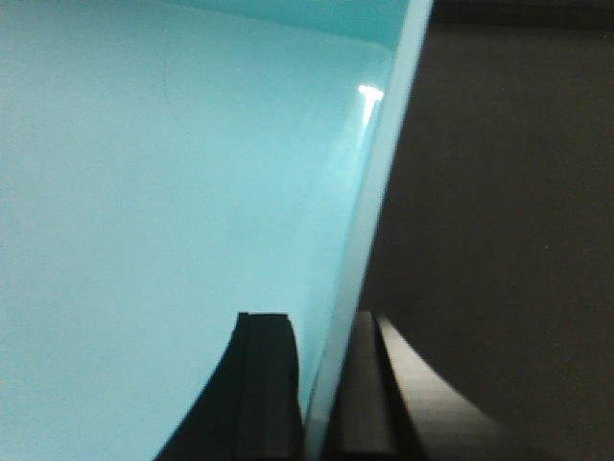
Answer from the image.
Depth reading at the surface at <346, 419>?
3.2 inches
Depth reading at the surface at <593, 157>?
24.5 inches
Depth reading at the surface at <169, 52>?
8.6 inches
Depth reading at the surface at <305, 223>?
7.8 inches
